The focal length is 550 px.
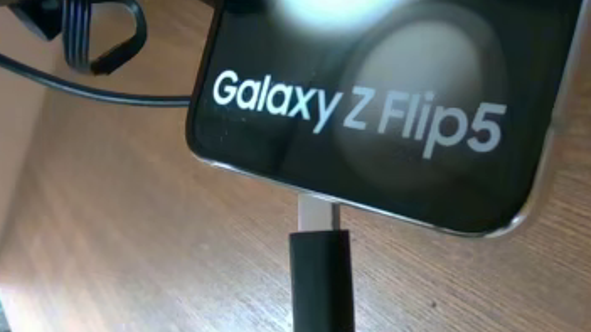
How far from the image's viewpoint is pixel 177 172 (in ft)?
1.397

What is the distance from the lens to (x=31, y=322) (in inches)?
23.44

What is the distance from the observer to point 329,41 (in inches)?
3.74

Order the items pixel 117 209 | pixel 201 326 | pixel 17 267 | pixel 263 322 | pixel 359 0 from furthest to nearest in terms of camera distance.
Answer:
pixel 17 267, pixel 117 209, pixel 201 326, pixel 263 322, pixel 359 0

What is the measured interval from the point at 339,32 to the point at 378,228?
0.180m

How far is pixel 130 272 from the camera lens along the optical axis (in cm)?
44.9

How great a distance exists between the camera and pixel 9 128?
725 millimetres

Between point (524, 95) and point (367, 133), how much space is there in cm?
2.5

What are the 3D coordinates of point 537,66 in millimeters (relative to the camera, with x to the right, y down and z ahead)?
(32, -13, 71)

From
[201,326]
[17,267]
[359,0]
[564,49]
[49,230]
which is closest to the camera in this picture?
[564,49]

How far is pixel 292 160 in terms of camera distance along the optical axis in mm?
96

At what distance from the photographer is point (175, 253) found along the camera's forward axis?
400 millimetres

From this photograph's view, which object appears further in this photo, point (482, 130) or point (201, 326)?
point (201, 326)

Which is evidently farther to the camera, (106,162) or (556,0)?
(106,162)

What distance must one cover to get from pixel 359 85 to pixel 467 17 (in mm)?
20

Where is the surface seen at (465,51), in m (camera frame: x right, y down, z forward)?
(0.025, -0.017, 0.078)

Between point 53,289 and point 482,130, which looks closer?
point 482,130

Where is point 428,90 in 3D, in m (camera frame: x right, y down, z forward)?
(0.020, -0.011, 0.081)

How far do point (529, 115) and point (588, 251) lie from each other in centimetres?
14.2

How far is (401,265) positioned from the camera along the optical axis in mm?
247

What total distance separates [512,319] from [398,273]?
0.059 meters

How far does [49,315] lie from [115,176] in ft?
0.565

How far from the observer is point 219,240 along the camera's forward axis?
0.363m
